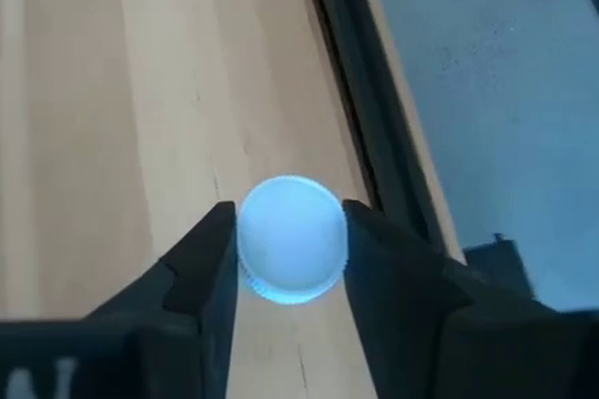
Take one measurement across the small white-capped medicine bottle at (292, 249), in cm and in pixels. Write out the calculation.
Actual size ≈ 2.7 cm
Opposite edges: (292, 176), (292, 304)
Apparent size = 304 - 176 = 128 px
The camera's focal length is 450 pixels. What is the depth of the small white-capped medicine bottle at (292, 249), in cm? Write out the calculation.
Depth = focal length × actual size / apparent size = 450 × 2.7 / 128 = 9.5 cm
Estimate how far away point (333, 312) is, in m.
0.190
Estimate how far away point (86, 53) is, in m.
0.218
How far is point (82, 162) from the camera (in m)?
0.200
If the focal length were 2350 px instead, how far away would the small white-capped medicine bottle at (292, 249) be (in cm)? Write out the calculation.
Depth = focal length × actual size / apparent size = 2350 × 2.7 / 128 = 49.6 cm
